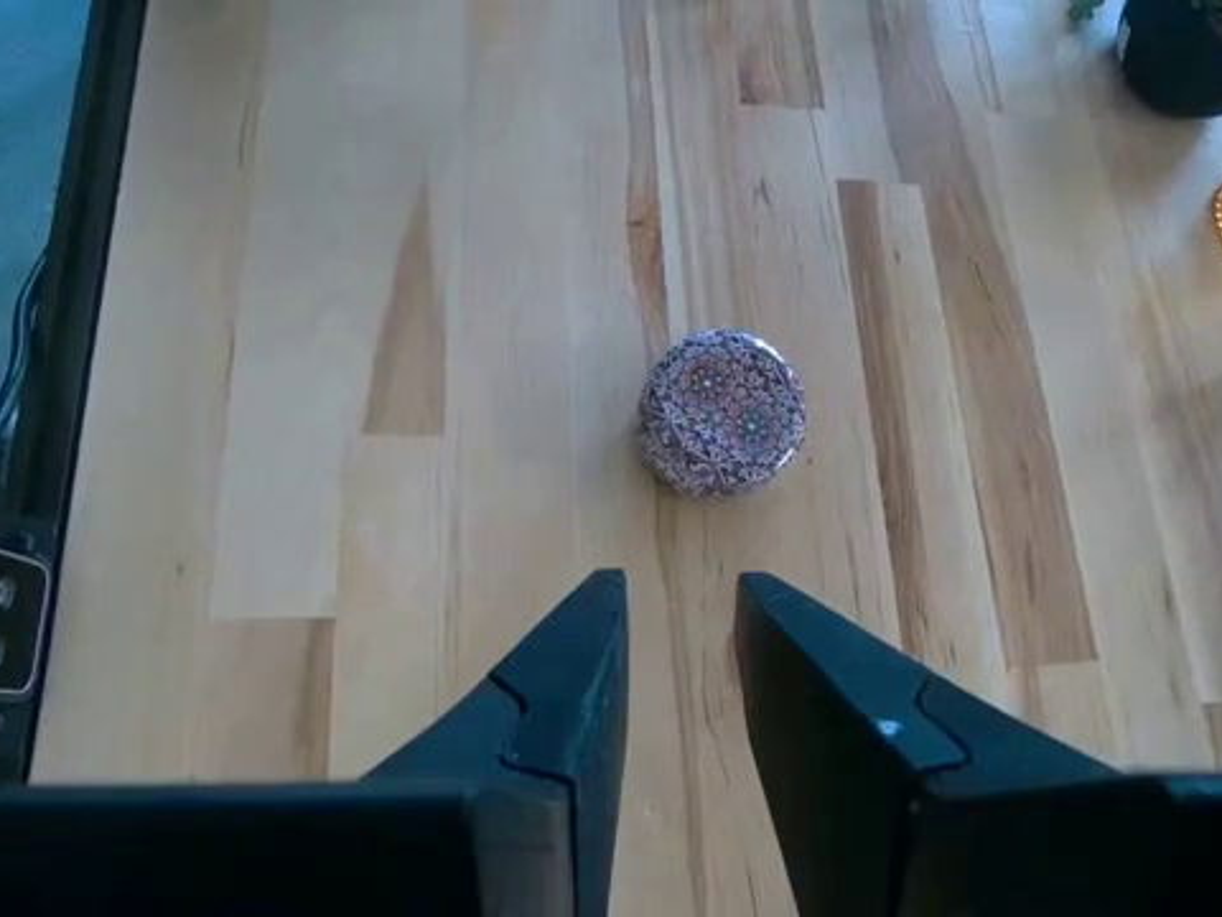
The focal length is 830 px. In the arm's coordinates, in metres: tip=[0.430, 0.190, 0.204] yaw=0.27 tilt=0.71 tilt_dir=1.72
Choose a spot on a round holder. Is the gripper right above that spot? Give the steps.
Round holder: at (721, 411)
Going straight down, the gripper lands at: (589, 702)
Gap right in the picture ≈ 0.046 m
Gap up in the picture ≈ 0.102 m
Picture right, in the arm's axes = (cos(yaw), sin(yaw)) = (cos(0.27), sin(0.27)) = (0.964, 0.267)
Picture up, in the arm's axes = (-sin(yaw), cos(yaw)) = (-0.267, 0.964)
Move = gap right * picture right + gap up * picture up = 0.046 * (0.964, 0.267) + 0.102 * (-0.267, 0.964) = (0.017, 0.111) m
Target = tip + move = (0.430, 0.190) + (0.017, 0.111) = (0.447, 0.301) m
Distance to move = sqrt(0.017^2 + 0.111^2) = 0.112 m
Lined up (within 0.02 m)? 0.112 >= 0.02, so no
